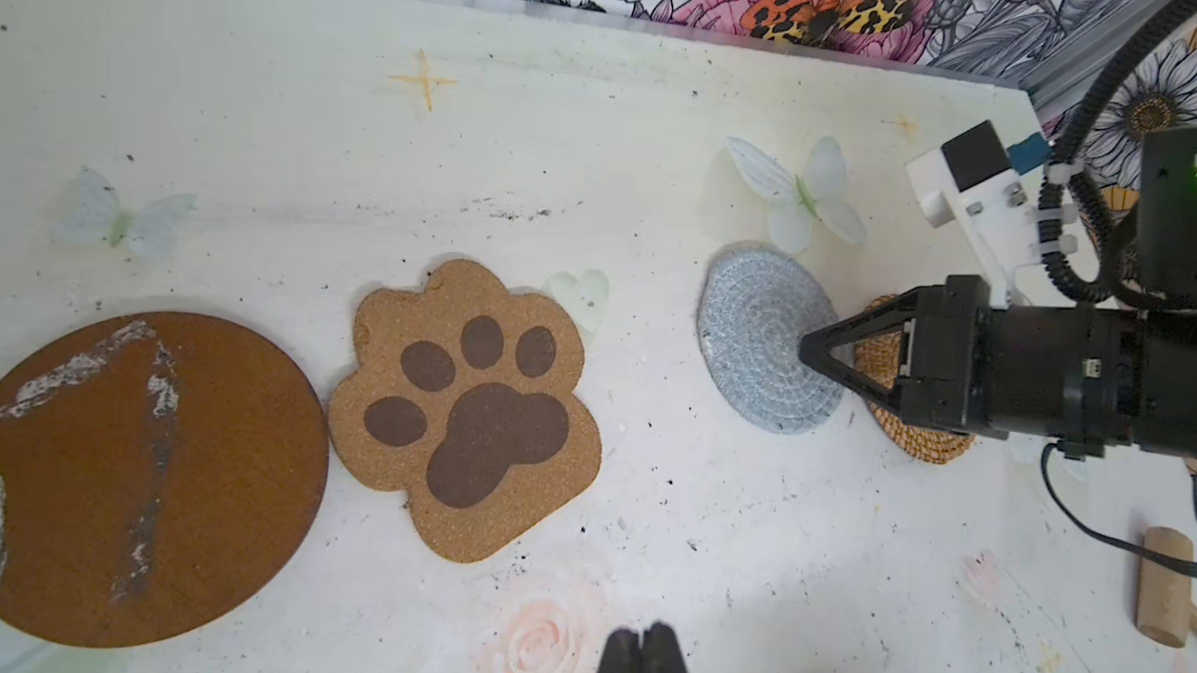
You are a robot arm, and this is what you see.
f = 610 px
The span of the paw-print coaster at (461, 422) from edge to edge is 11.6cm.
Ranking the paw-print coaster at (461, 422) and the wooden mallet by depth, the farther comes out as the wooden mallet.
As far as I can tell, the grey-blue woven coaster at (765, 301) is 37.4cm from the camera.
